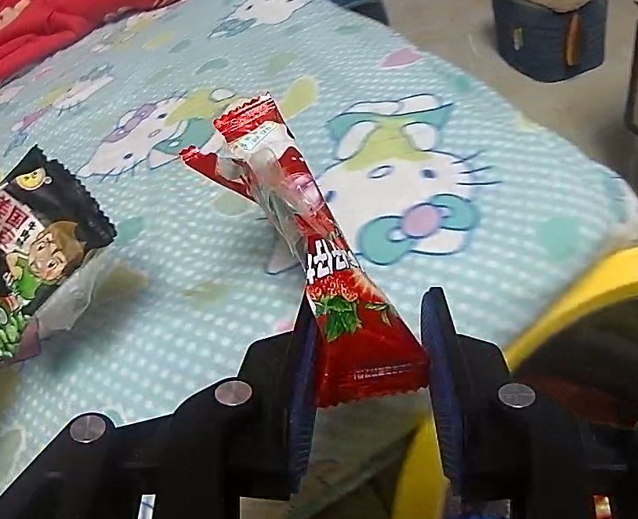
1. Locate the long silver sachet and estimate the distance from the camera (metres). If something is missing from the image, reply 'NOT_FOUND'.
NOT_FOUND
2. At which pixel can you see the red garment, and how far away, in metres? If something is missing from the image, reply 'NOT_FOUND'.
column 10, row 38, 0.51 m
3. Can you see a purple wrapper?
No.
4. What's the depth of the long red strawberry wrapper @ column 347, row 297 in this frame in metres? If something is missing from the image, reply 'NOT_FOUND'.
0.11
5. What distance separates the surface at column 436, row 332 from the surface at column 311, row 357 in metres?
0.03
